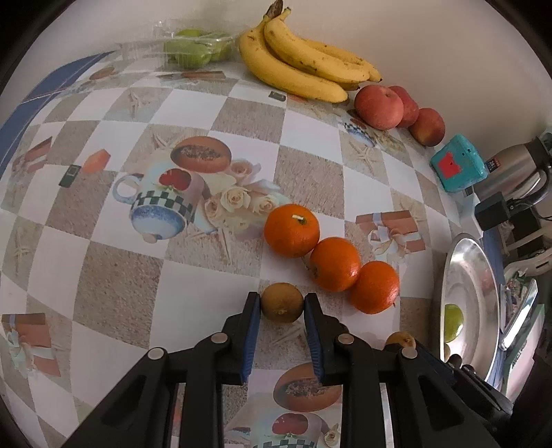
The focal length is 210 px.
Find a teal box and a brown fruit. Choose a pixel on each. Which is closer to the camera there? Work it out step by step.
Teal box: at (455, 174), depth ≈ 24.8 cm
Brown fruit: at (282, 302), depth ≈ 11.5 cm
Comparison: 11.5 < 24.8
Answer: brown fruit
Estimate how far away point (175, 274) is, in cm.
12.5
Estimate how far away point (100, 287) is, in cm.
10.3
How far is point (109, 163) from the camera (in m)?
0.130
